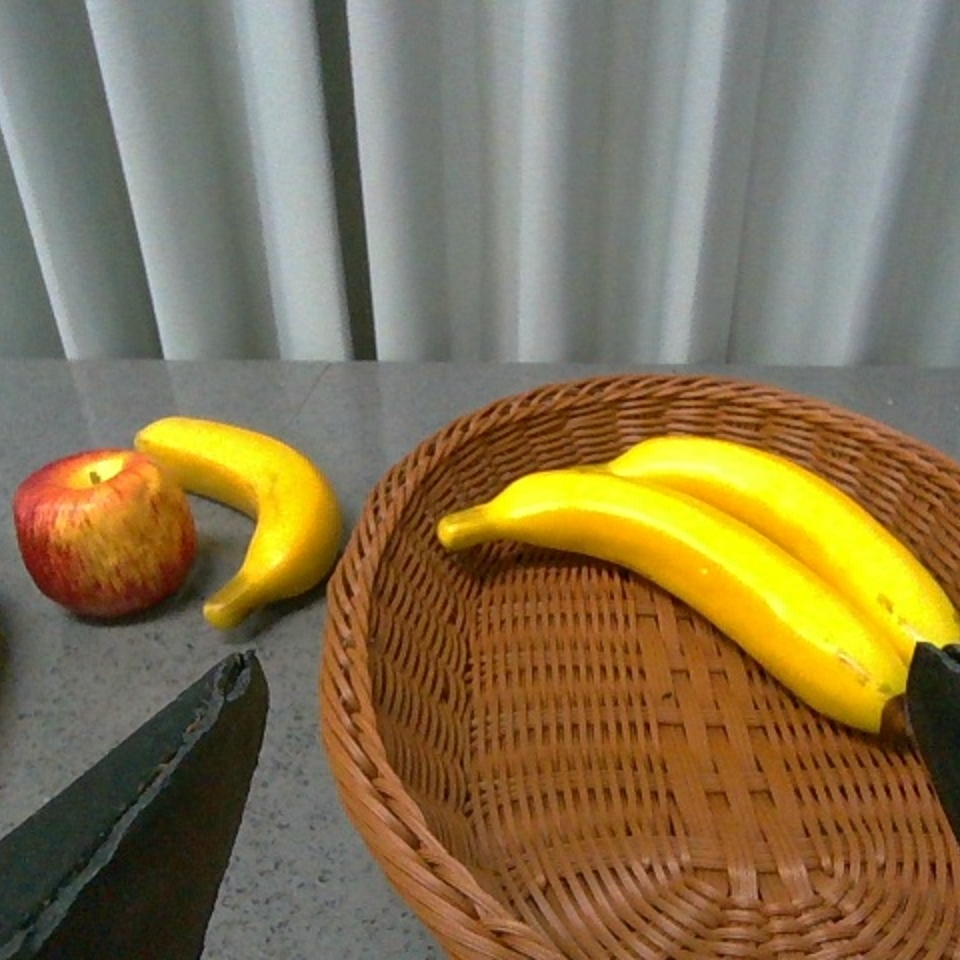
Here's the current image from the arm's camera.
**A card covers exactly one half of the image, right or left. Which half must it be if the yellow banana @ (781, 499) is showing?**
Left.

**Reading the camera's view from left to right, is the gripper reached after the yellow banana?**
No.

